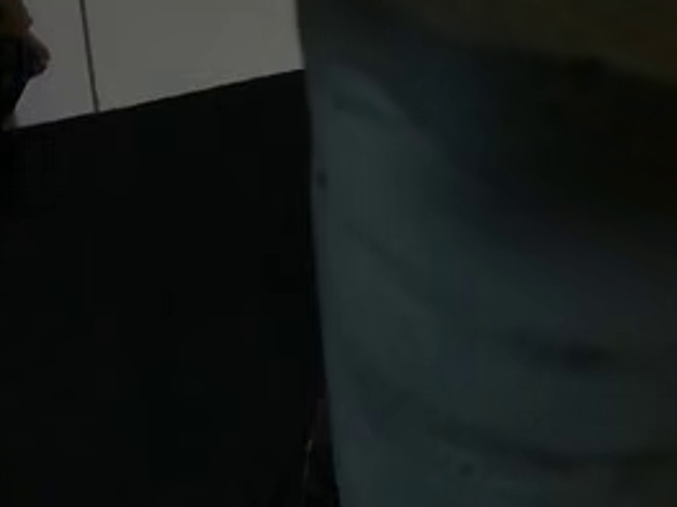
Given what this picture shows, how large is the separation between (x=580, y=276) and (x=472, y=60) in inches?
0.45

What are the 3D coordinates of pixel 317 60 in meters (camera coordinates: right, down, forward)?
(-0.001, -0.009, 0.052)

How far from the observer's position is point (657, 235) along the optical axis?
46 millimetres

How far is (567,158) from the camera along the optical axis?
0.04 m

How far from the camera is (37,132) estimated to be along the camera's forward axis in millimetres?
812

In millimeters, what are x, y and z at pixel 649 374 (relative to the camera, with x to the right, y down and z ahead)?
(16, 6, 51)

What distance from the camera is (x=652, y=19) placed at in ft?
0.15

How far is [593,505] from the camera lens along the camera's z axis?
0.173 ft

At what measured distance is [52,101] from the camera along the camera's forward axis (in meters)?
0.81

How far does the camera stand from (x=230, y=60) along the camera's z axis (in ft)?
2.46

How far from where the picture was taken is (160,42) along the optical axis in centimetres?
77.2

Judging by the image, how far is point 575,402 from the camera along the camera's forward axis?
0.171 ft

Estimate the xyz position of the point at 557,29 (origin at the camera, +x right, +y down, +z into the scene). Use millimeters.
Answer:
(9, -10, 45)
